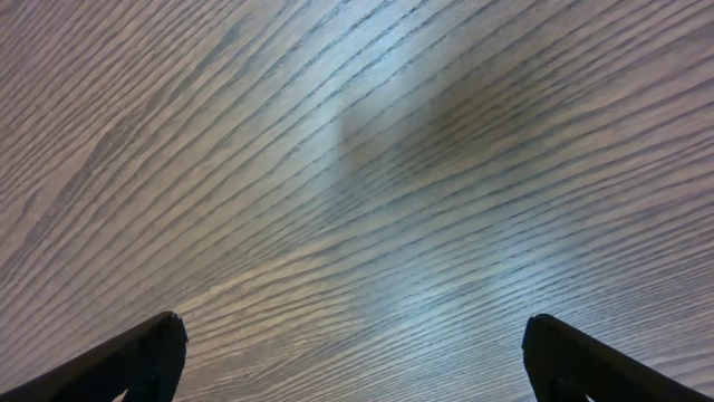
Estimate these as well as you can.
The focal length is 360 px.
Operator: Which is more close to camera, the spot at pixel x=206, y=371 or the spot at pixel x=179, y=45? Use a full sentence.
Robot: Of the spot at pixel x=206, y=371 and the spot at pixel x=179, y=45, the one in front from the camera's view is the spot at pixel x=179, y=45.
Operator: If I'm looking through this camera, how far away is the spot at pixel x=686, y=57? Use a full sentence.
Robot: Along the camera's viewing axis, the spot at pixel x=686, y=57 is 15.8 cm out.
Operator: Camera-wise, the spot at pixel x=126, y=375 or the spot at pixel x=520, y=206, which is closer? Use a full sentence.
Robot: Depth-wise, of the spot at pixel x=126, y=375 and the spot at pixel x=520, y=206, the nearer is the spot at pixel x=126, y=375.
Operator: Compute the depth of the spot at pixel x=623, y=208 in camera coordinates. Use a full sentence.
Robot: In camera coordinates, the spot at pixel x=623, y=208 has a depth of 18.5 cm.
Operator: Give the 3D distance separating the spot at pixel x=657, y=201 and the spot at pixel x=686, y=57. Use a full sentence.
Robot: The spot at pixel x=686, y=57 lies at a distance from the spot at pixel x=657, y=201 of about 6.8 cm.
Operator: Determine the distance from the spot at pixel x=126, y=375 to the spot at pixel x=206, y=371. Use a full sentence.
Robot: The Euclidean distance from the spot at pixel x=126, y=375 to the spot at pixel x=206, y=371 measures 24.4 cm.
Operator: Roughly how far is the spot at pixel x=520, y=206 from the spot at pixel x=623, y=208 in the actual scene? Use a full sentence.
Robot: distance from the spot at pixel x=520, y=206 to the spot at pixel x=623, y=208 is roughly 5.0 cm
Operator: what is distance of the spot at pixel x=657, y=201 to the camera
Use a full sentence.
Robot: The camera is separated from the spot at pixel x=657, y=201 by 18.0 cm.
